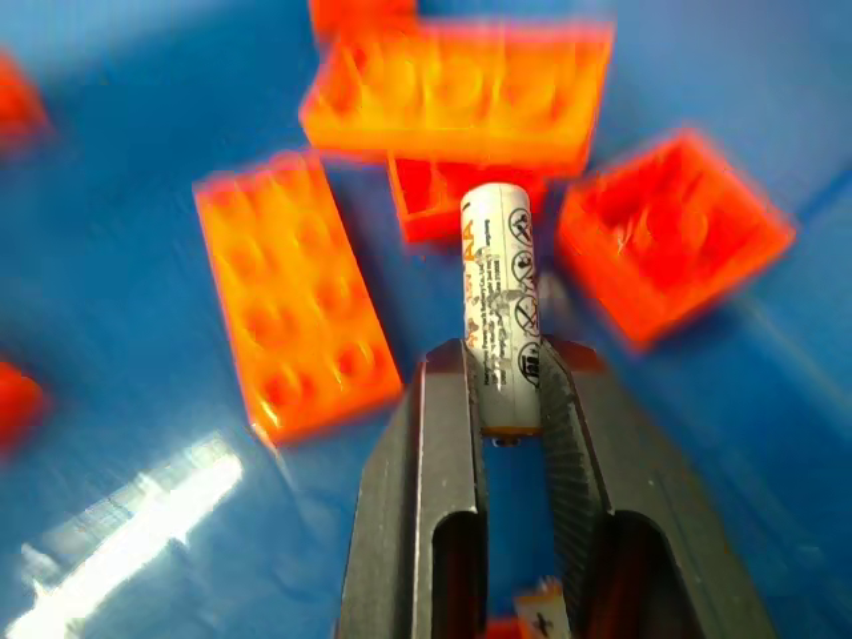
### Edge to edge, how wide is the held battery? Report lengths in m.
From the image, the width of the held battery is estimated at 0.014 m.

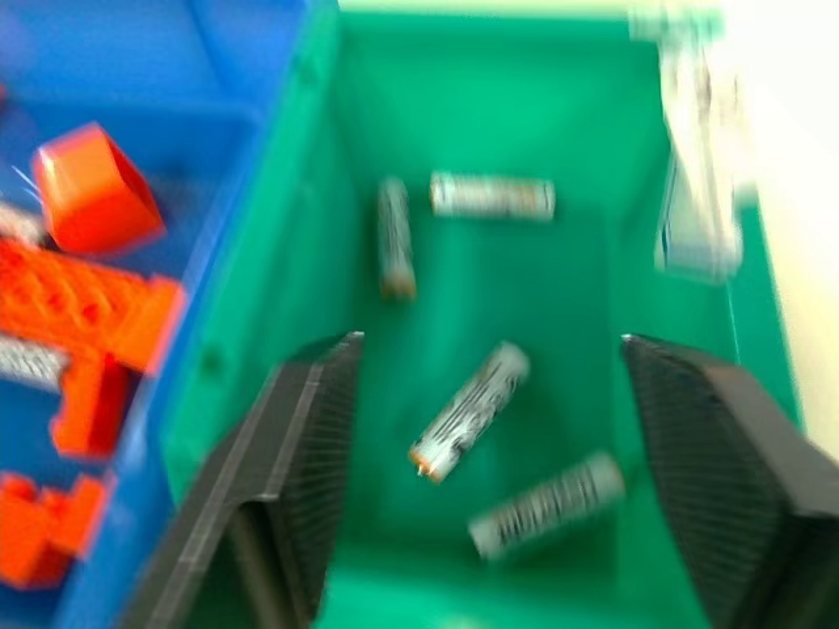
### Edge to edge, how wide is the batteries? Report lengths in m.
From the image, the width of the batteries is estimated at 0.017 m.

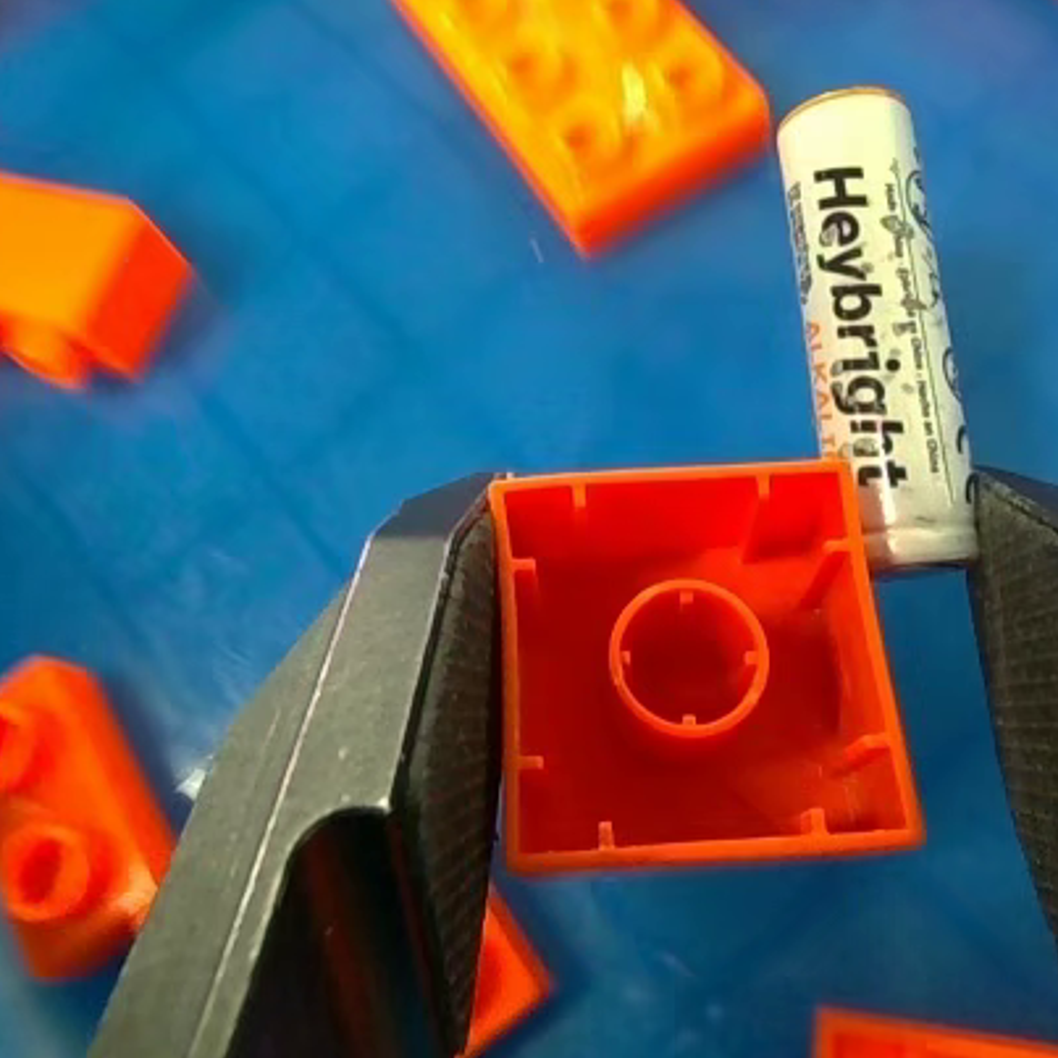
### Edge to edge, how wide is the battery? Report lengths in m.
From the image, the width of the battery is estimated at 0.014 m.

